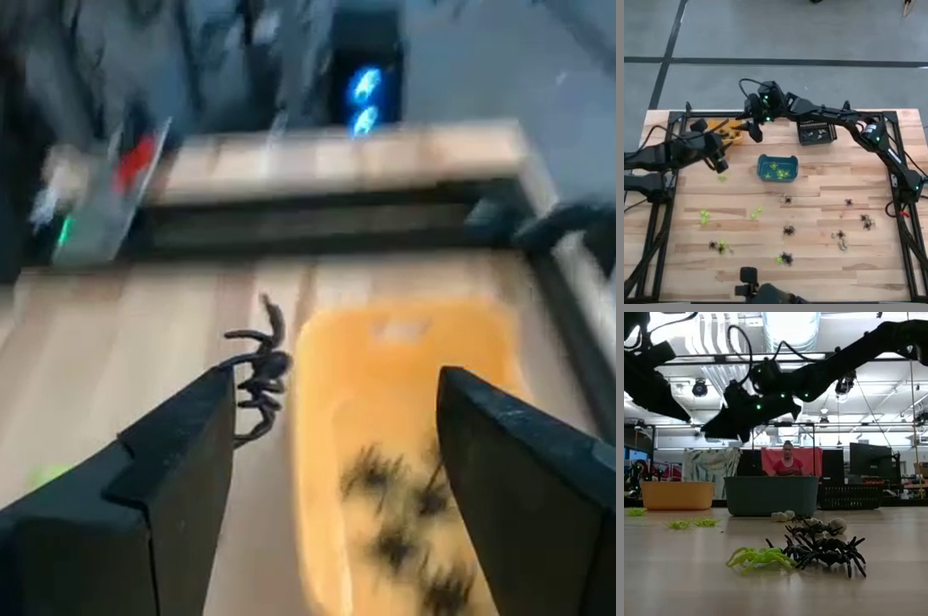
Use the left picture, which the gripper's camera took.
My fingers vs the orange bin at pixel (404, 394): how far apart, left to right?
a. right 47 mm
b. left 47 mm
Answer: a. right 47 mm
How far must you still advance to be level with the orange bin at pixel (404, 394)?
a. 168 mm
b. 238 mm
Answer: a. 168 mm
